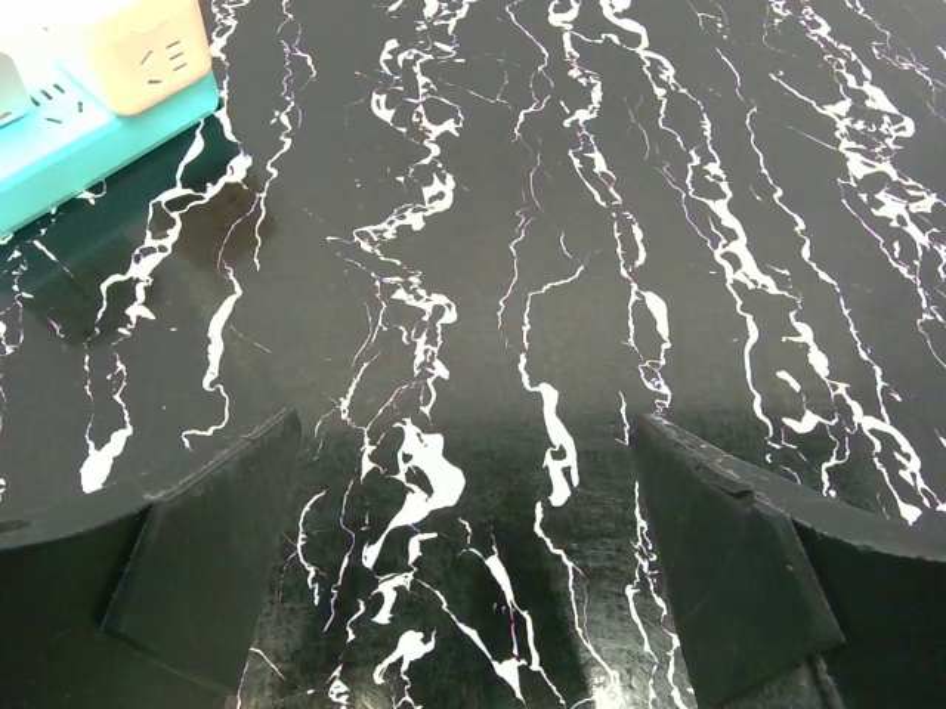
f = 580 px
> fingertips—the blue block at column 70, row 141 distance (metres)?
0.251
